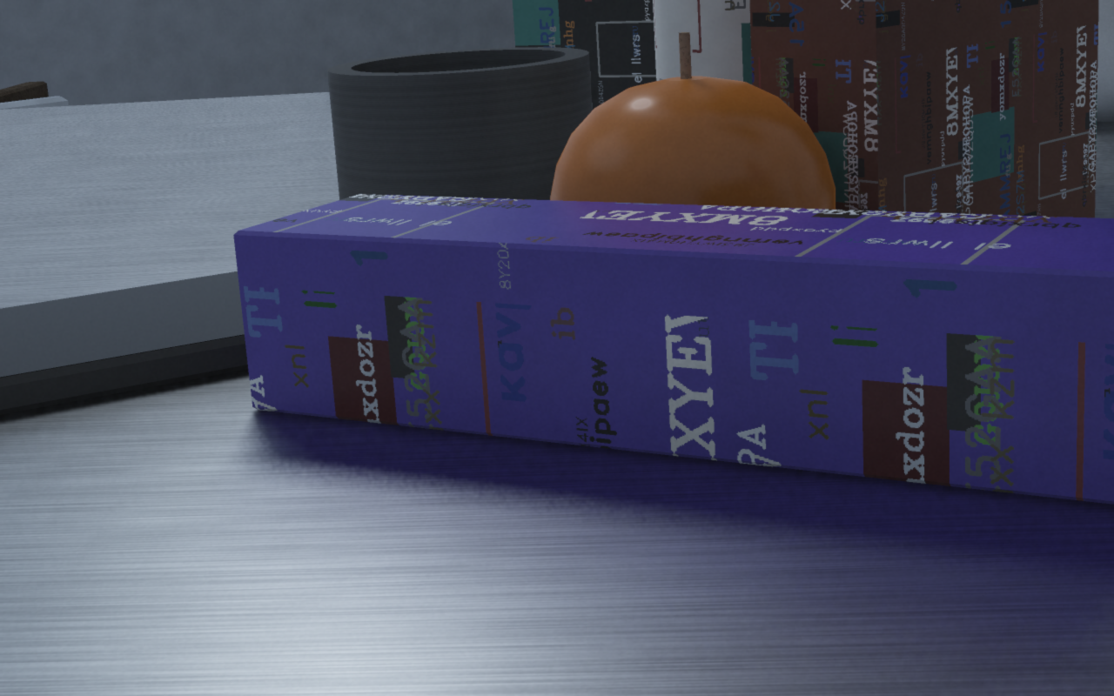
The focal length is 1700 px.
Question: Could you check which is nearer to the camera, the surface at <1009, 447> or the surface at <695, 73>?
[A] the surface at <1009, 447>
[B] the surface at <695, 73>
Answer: [A] the surface at <1009, 447>

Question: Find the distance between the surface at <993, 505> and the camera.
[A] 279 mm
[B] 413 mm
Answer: [A] 279 mm

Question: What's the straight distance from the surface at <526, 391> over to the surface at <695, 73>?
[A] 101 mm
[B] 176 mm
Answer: [B] 176 mm

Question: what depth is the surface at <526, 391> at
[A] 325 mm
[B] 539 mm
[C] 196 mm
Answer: [A] 325 mm

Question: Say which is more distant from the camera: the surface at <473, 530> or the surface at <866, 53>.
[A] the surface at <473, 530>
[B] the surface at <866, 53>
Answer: [B] the surface at <866, 53>

